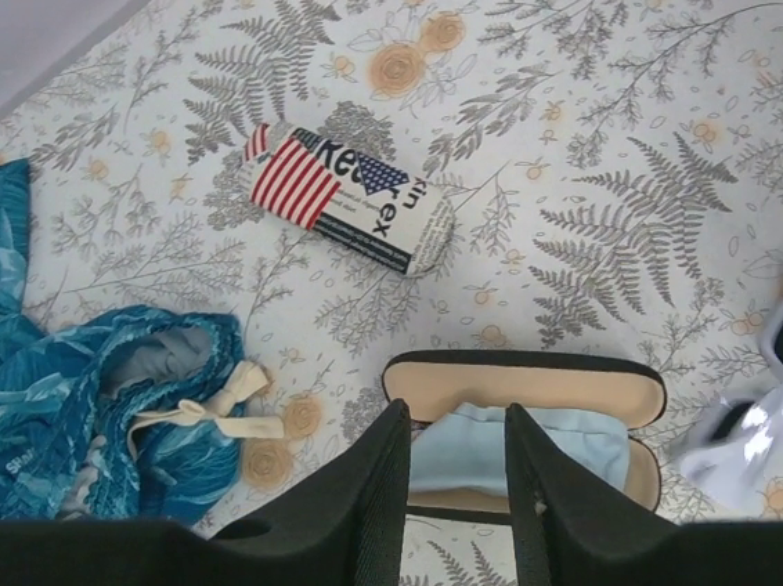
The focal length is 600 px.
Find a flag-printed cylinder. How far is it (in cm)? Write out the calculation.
Location: (328, 187)
Edges: (327, 237), (364, 155)
Apparent size = √((364 - 327)² + (237 - 155)²) = 90 px
Real size ≈ 5.6 cm
Depth = focal length × real size / apparent size = 600 × 5.6 / 90 = 37.3 cm
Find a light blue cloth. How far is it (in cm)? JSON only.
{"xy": [458, 449], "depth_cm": 35.4}
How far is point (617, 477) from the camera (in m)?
0.337
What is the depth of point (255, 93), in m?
0.438
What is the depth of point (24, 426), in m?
0.405
